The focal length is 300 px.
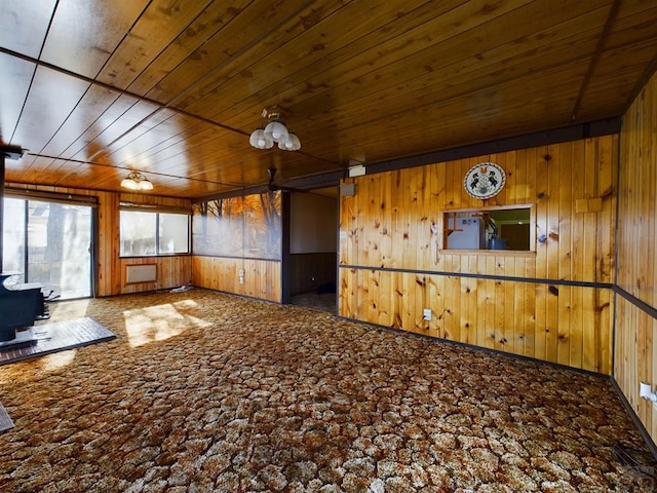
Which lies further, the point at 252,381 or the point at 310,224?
the point at 310,224

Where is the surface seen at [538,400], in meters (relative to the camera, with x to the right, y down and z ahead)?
(1.66, 1.21, 2.35)

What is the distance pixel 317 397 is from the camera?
2.35m

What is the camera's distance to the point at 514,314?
3.20m

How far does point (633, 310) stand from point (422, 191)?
7.50ft

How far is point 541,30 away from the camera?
5.16ft

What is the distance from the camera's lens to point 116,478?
155cm

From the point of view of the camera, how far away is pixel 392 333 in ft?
13.2

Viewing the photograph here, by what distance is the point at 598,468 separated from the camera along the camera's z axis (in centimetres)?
164

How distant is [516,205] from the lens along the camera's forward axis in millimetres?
3166

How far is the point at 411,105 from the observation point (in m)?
2.44

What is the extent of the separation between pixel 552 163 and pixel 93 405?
4556 millimetres

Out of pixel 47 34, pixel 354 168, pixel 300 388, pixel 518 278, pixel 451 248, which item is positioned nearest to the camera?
pixel 47 34

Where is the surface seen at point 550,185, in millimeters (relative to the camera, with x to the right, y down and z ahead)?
(2235, -614, 2988)

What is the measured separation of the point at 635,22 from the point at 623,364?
2404 mm

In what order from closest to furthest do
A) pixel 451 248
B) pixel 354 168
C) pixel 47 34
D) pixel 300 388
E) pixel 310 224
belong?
pixel 47 34, pixel 300 388, pixel 451 248, pixel 354 168, pixel 310 224

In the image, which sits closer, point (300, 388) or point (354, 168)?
point (300, 388)

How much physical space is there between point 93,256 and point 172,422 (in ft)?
19.3

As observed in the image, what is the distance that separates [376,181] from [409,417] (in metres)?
3.08

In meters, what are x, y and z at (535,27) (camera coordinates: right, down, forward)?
(1.08, -1.14, 1.55)

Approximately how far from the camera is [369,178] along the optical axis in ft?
14.4

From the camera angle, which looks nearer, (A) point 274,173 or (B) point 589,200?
(B) point 589,200

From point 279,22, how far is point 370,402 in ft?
8.30
